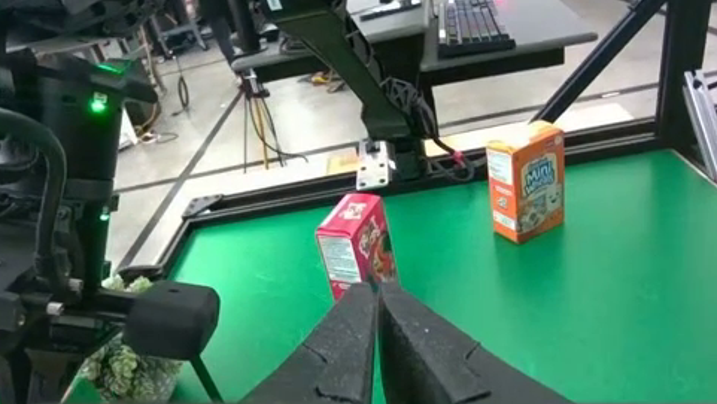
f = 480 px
farther from lens, the spot at x=207, y=210 or the spot at x=674, y=351 - the spot at x=207, y=210
the spot at x=134, y=82 camera distance - 267 millimeters
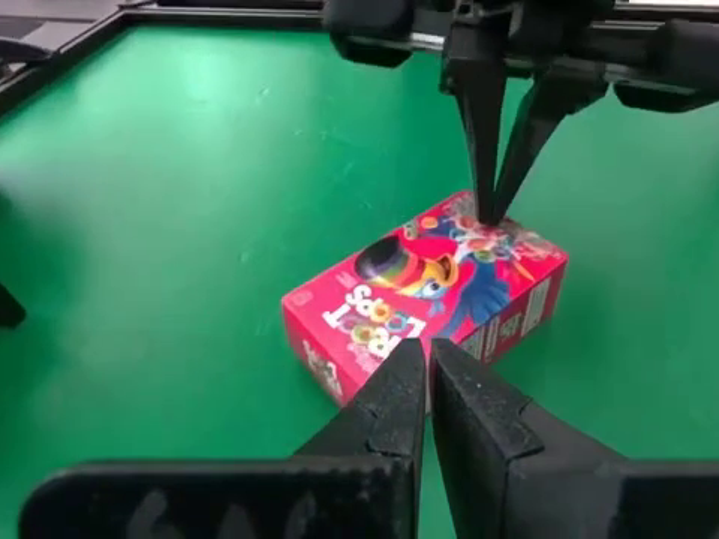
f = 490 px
farther from lens, the spot at x=683, y=384 or the spot at x=566, y=139 - the spot at x=566, y=139
the spot at x=414, y=172 camera distance - 360 millimeters
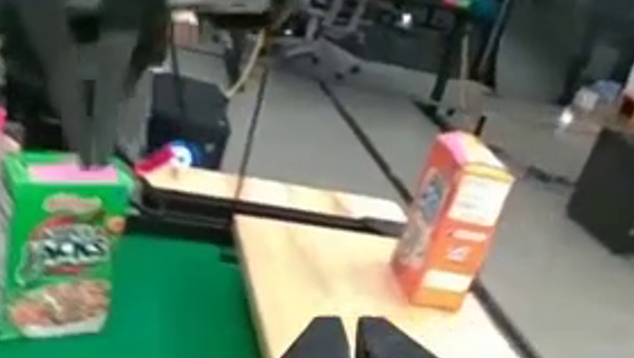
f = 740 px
farther from lens, the spot at x=468, y=356 or the spot at x=363, y=169 - the spot at x=363, y=169
the spot at x=90, y=39 camera distance - 325 millimeters
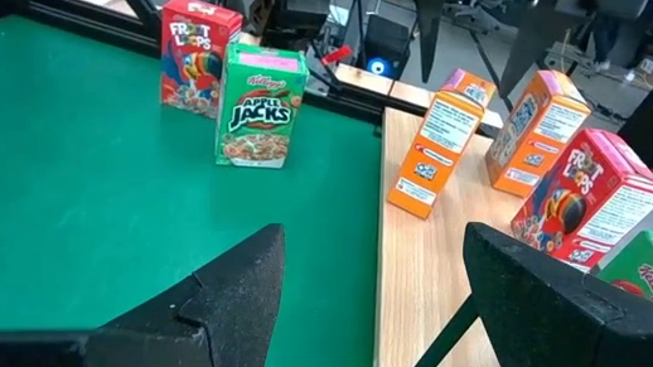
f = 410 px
farther from lens, the spot at x=528, y=327 or the spot at x=290, y=159 - the spot at x=290, y=159
the spot at x=478, y=138 camera distance - 544 millimeters
